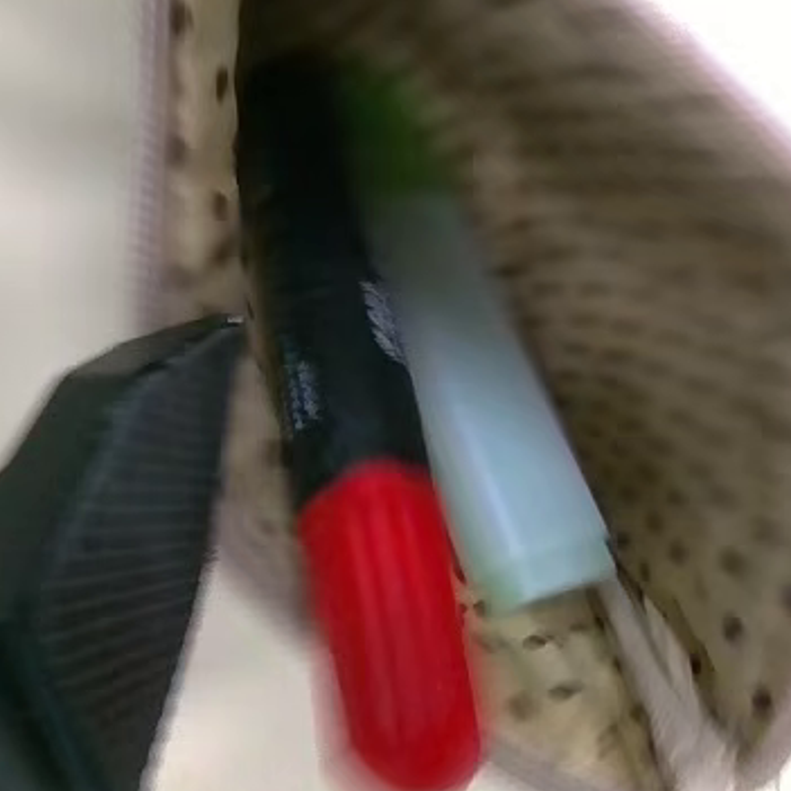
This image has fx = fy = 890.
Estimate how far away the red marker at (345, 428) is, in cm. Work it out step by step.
Real span ≈ 1.7 cm
Edges: (285, 440), (418, 415)
Span in pixels = √((418 − 285)² + (440 − 415)²) = 135 px
Distance = focal length × real span ÷ span in pixels = 890 × 1.7 ÷ 135 = 11.2 cm
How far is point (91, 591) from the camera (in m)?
0.063
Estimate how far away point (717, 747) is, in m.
0.130
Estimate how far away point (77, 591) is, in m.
0.061
